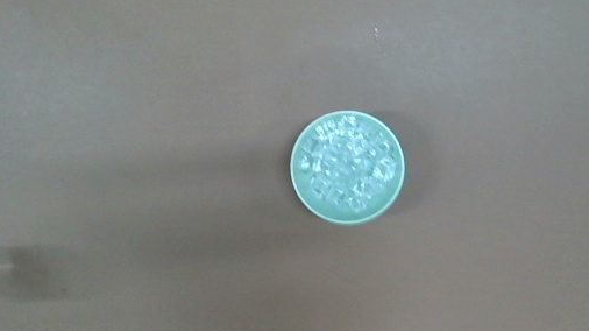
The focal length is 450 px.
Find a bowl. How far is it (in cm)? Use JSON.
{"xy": [296, 167], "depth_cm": 53.9}
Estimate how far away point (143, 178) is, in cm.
59.0
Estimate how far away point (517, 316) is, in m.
0.622
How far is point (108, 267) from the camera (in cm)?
62.1
